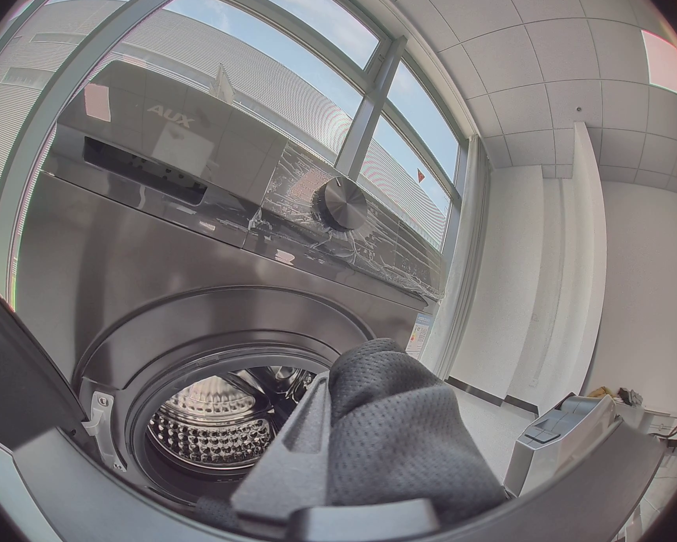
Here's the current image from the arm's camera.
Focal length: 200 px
Operator: closer one? pixel x=487, y=161 / pixel x=333, y=326
Reply in plain English.
Robot: Pixel x=333, y=326 is closest.
Operator: How far would I have to move to get from pixel x=208, y=182 to pixel x=365, y=83 in a straight line? Reply in plain English.
Robot: Around 1.538 meters, point to point.
Operator: Judge whether pixel x=273, y=231 lies more than 0.09 meters away from the camera. Reply YES or NO.
Robot: YES.
Operator: From pixel x=487, y=161, how far is pixel x=215, y=427? Reply in plain English.
Robot: My estimate is 3.324 meters.
Operator: Which is further off, pixel x=215, y=427 or pixel x=208, y=182? Reply in plain English.
Robot: I think pixel x=215, y=427.
Operator: In this picture, how far from the camera is pixel x=365, y=83? Reply in plain English.
Robot: It's roughly 1.060 meters from the lens.
Operator: Please report the distance between the lens and pixel x=454, y=351. Reply in plain English.
Robot: Looks like 1.959 meters.
